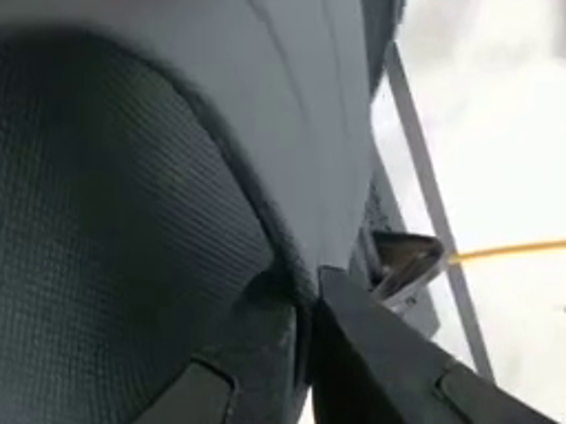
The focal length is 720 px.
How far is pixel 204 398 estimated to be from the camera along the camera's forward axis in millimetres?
66

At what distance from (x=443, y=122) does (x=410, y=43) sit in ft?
0.84

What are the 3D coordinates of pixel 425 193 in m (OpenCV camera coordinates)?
(0.390, -0.055, 2.002)

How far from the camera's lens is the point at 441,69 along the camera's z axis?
2015 mm

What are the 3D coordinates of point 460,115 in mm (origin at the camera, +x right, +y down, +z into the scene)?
(510, -281, 2087)

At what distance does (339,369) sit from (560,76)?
8.487 feet

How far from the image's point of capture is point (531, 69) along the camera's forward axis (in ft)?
7.66

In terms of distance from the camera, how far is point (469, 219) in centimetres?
214.5

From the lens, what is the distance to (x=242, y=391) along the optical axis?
0.07 m

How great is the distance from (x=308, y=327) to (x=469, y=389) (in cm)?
2.6

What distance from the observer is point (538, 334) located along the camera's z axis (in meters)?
2.37

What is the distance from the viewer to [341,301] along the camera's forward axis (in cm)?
9.2

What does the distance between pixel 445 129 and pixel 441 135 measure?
29mm

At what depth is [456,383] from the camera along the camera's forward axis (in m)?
0.07

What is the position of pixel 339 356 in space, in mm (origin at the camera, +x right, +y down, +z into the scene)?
(6, 16, 82)

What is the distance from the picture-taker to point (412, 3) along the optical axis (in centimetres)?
192.2

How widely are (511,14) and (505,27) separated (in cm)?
6.1
